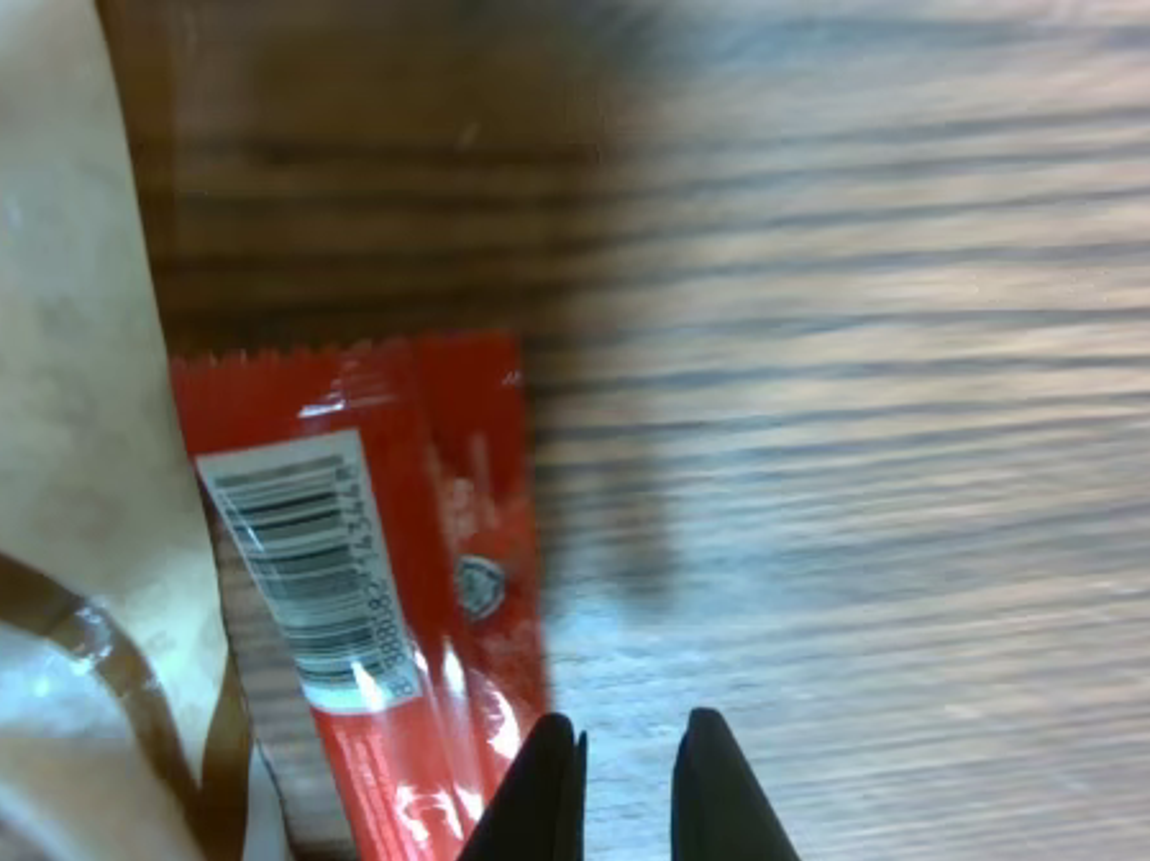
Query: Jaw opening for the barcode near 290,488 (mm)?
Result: 14 mm
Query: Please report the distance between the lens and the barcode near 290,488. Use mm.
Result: 84 mm
